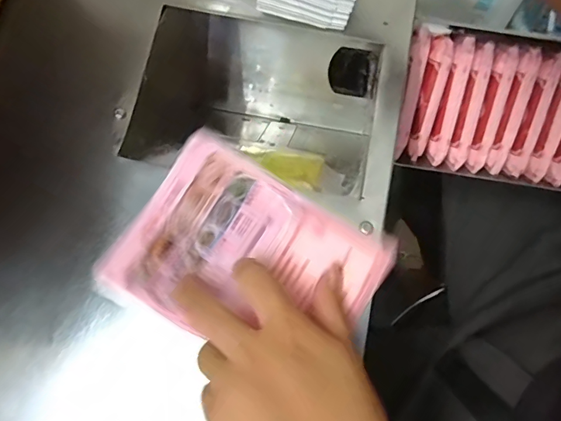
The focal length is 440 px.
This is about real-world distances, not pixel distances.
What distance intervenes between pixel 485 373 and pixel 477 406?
28 millimetres

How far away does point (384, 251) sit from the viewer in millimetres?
291

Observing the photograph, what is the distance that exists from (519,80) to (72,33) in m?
0.38

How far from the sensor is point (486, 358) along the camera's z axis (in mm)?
361

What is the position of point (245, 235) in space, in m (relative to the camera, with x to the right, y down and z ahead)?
(-0.024, 0.017, 0.306)

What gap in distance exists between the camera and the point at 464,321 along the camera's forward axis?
0.47 meters

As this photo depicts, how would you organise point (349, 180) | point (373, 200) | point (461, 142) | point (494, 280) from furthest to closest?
point (494, 280)
point (461, 142)
point (349, 180)
point (373, 200)

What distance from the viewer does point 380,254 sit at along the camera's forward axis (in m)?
0.29

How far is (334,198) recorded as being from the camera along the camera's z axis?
309 mm

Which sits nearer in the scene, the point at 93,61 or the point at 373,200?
the point at 373,200

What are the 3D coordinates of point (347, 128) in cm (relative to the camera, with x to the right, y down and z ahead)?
(7.6, -9.2, 49.4)

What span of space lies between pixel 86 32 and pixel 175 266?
22.6 cm

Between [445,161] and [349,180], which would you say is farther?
[445,161]

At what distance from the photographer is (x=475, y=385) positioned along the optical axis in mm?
352

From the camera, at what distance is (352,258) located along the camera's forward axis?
288mm

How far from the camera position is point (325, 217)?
29.8 centimetres

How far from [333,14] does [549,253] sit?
335 millimetres

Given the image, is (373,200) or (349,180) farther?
(349,180)

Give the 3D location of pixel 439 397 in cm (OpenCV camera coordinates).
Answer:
(13.5, 15.9, 36.6)

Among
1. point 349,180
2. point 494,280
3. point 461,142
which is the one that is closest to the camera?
point 349,180

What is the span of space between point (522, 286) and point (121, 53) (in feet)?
1.48

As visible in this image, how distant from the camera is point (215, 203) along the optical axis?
309 mm

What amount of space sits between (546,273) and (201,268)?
359 millimetres
